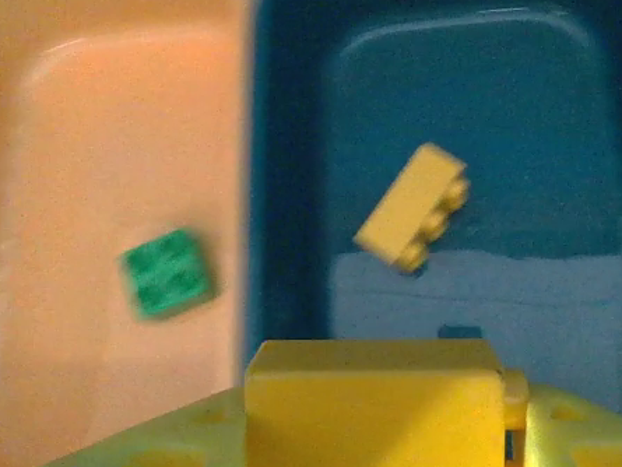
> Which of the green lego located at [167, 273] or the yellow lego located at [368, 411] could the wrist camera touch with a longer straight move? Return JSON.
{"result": "the green lego"}
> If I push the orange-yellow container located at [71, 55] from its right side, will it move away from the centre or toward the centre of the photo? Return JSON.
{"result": "away from the centre"}
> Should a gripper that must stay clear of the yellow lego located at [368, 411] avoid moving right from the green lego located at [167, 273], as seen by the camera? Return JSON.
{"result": "yes"}
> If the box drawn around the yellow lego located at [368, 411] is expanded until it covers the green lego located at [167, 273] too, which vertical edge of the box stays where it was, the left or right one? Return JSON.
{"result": "right"}
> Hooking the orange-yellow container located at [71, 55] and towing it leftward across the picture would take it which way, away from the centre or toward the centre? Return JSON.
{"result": "away from the centre"}
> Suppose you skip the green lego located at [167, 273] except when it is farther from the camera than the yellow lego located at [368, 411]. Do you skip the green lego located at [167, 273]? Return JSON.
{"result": "no"}
